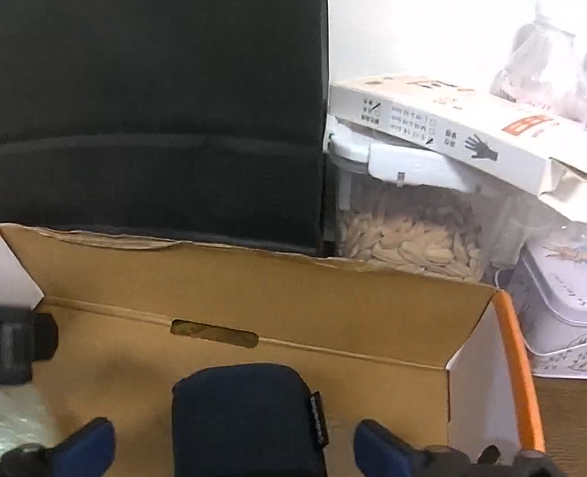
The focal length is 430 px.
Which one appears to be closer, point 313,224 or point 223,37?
point 223,37

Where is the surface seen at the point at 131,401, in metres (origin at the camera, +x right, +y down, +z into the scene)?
(-0.091, 0.091, 0.219)

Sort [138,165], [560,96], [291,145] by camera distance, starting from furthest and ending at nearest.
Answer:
[560,96] → [138,165] → [291,145]

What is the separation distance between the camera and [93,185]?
240 millimetres

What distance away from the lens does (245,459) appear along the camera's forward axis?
16.2 cm

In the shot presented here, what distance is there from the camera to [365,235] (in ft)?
0.84

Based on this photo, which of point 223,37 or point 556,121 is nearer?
point 223,37

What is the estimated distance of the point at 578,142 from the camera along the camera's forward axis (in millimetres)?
182

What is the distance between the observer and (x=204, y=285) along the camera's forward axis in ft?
0.80

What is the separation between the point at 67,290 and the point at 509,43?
36.7cm

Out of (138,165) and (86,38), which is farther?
(138,165)

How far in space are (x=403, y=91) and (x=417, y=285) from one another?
0.11 metres

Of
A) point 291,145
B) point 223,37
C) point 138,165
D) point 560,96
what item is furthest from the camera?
point 560,96

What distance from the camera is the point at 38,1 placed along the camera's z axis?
0.18 m

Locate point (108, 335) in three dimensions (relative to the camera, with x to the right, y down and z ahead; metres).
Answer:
(-0.120, 0.061, 0.257)

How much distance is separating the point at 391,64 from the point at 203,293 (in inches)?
8.26

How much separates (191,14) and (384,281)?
0.16m

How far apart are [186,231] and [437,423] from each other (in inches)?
7.15

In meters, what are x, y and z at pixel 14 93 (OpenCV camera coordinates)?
(-0.162, -0.097, 0.211)

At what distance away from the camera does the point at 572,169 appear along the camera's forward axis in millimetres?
160

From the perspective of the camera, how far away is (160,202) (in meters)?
0.24

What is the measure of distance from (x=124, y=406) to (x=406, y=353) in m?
0.17

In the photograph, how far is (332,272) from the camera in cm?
22.3
